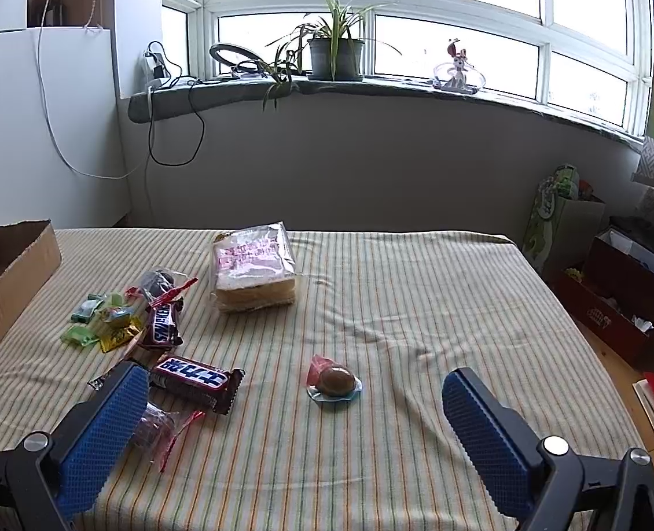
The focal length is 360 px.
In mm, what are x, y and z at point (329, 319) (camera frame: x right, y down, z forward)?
(2, 50, 333)

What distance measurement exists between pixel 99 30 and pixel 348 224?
78.7 cm

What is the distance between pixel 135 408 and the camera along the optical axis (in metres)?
0.087

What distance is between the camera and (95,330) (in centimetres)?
29.3

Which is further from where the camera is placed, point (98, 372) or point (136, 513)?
point (98, 372)

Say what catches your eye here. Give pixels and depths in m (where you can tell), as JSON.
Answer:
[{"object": "brown chocolate bar", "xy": [194, 381], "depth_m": 0.231}, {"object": "ring light", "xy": [232, 56]}, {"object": "potted plant", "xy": [335, 48], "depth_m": 0.692}, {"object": "round wrapped sweet", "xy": [335, 382], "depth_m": 0.249}, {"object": "figurine", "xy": [458, 69], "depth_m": 0.831}]

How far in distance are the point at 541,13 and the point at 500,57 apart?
14.26 inches

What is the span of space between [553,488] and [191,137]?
0.878 m

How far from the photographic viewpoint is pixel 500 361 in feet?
0.924

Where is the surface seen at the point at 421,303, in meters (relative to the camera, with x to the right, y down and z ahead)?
(0.097, 0.039, 0.357)

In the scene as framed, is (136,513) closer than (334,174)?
Yes

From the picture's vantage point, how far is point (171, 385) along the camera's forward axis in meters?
0.232

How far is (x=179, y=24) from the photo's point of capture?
1100 mm

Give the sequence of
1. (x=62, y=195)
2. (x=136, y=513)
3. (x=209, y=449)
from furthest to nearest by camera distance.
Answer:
(x=62, y=195)
(x=209, y=449)
(x=136, y=513)

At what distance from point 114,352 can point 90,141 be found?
62.2 cm

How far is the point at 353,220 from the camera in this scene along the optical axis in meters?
0.865

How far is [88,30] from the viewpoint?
53.7cm

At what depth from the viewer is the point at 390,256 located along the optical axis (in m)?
0.433
